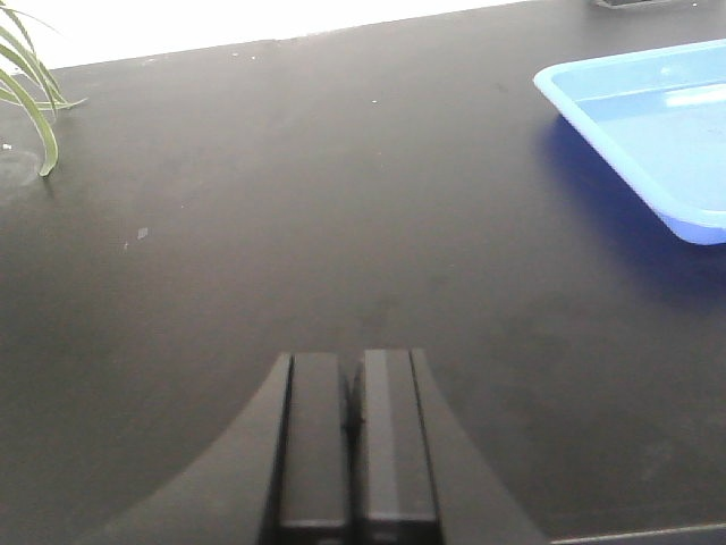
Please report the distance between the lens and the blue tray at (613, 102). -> The blue tray at (613, 102) sits 19.0 inches from the camera.
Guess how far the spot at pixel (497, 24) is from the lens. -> From the look of it, the spot at pixel (497, 24) is 28.4 inches from the camera.
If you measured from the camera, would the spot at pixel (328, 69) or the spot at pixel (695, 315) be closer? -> In the depth comparison of the spot at pixel (328, 69) and the spot at pixel (695, 315), the closer one is the spot at pixel (695, 315).
